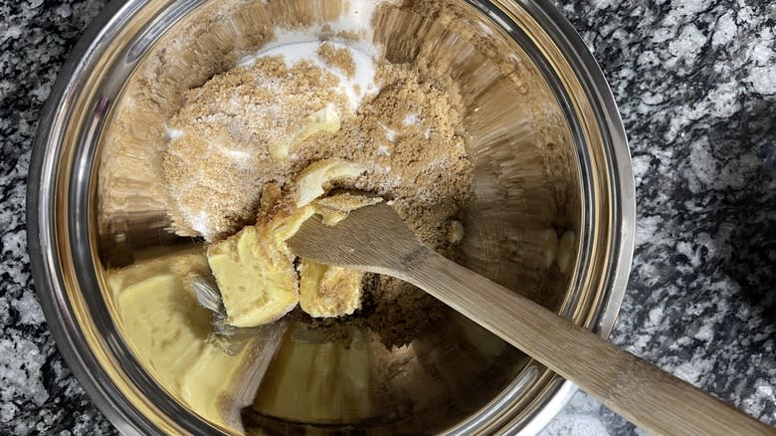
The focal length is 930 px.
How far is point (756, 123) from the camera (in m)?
0.439
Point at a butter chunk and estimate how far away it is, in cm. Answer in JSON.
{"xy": [254, 278], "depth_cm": 40.8}
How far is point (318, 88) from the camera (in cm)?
42.5
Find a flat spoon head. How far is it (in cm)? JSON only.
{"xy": [359, 241], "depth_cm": 39.5}
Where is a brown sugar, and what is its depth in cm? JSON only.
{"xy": [366, 138], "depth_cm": 42.7}
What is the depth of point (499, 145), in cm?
41.6
